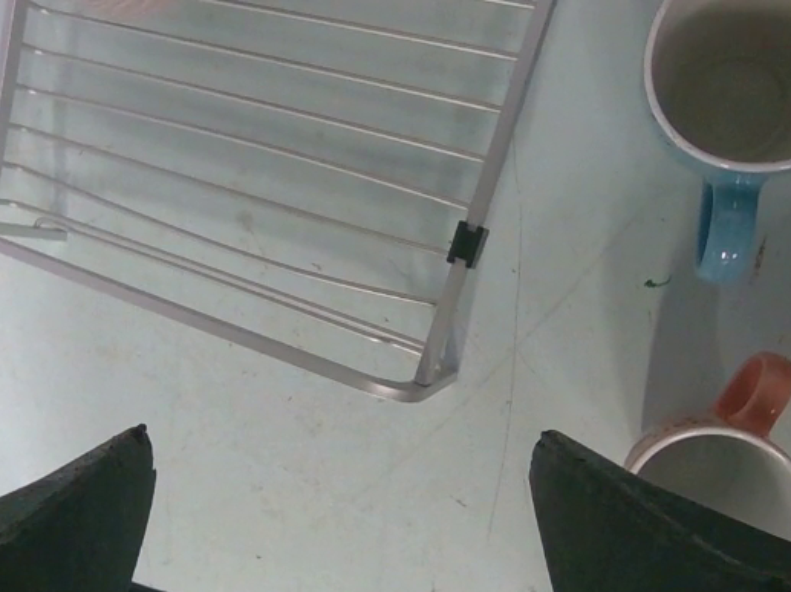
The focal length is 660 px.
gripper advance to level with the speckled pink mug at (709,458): 4 inches
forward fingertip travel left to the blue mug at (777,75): 8 inches
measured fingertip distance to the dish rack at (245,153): 12 inches
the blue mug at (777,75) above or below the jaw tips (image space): above
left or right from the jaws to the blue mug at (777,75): right
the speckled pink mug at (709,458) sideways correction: 7 inches to the right
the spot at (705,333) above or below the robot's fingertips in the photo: above
